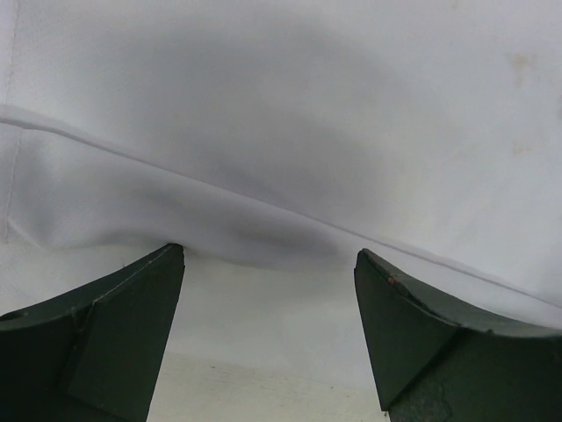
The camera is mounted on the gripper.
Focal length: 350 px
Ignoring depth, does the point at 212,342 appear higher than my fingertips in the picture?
no
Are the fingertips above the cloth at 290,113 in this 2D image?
no
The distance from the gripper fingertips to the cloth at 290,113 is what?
approximately 6.0 cm
